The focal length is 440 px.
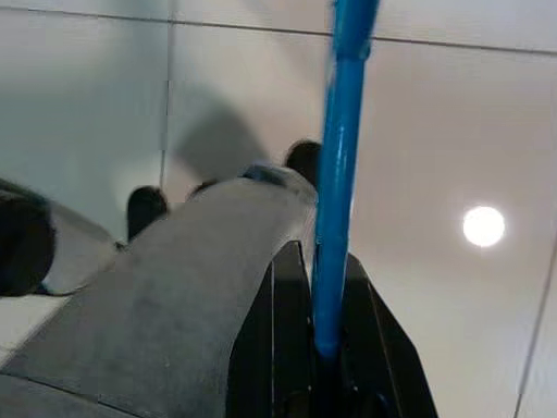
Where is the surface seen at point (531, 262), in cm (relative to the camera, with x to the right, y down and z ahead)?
(34.9, 7.4, 60.8)

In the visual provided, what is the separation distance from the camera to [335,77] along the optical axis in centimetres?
6.5

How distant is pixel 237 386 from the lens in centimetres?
6.7

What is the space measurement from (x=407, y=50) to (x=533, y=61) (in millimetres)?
160

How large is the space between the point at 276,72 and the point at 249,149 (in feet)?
0.379

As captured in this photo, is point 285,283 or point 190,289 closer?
point 285,283

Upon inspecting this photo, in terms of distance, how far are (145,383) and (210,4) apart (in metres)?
0.605

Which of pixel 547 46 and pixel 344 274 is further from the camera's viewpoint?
pixel 547 46

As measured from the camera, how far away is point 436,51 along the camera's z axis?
0.575 m

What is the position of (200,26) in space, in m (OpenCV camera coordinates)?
(-0.112, -0.262, 0.620)

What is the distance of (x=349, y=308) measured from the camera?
3.07 inches

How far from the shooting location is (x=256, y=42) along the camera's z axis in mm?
609

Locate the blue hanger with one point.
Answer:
[342, 137]

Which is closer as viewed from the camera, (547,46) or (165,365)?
(165,365)

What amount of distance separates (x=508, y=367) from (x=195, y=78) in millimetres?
610

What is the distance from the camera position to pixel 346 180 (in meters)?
0.066

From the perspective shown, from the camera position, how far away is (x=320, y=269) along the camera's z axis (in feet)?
0.227

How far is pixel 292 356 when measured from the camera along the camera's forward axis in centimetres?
7.0
